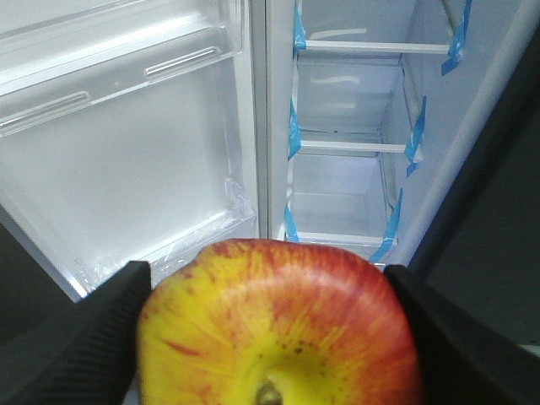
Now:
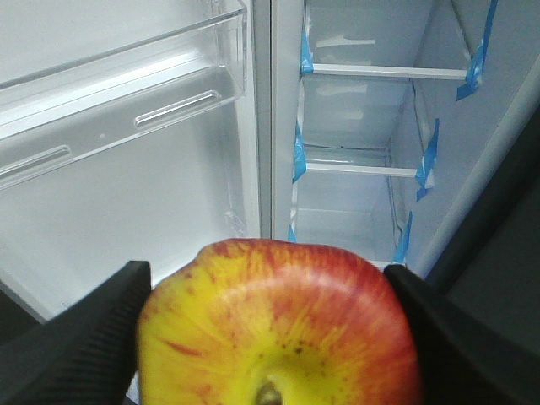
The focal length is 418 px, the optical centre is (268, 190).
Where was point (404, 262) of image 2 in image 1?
[396, 238]
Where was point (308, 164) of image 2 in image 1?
[302, 142]
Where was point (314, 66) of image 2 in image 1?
[306, 42]
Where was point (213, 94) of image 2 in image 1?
[214, 50]
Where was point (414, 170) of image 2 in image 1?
[404, 146]
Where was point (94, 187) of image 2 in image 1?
[105, 145]
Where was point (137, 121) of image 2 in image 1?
[147, 71]
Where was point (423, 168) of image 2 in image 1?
[411, 143]
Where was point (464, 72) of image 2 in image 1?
[447, 46]
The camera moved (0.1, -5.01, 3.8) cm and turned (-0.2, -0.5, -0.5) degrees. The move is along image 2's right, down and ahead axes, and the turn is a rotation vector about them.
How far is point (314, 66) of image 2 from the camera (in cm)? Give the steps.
Same point in image 1: (306, 42)
Lens distortion: small
Corrected for the turn = (306, 42) rotated by (0.2, 0.5, 0.5) degrees = (311, 41)
Disparity in y = 41 - 66 = -25 px
Pixels from centre = 41 - 190 = -149 px
Depth = (focal length × move down - pixels from centre × move ahead) / disparity = (418 × (-5.01) - (-149) × 3.8) / (-25) = (-2094.18 - (-566.2)) / (-25) = -1527.98 / (-25) = 61.1 cm
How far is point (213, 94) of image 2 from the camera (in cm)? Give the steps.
Same point in image 1: (214, 50)
Lens distortion: small
Corrected for the turn = (214, 50) rotated by (0.2, 0.5, 0.5) degrees = (219, 48)
Disparity in y = 48 - 94 = -46 px
Pixels from centre = 48 - 190 = -142 px
Depth = (focal length × move down - pixels from centre × move ahead) / disparity = (418 × (-5.01) - (-142) × 3.8) / (-46) = (-2094.18 - (-539.6)) / (-46) = -1554.58 / (-46) = 33.8 cm
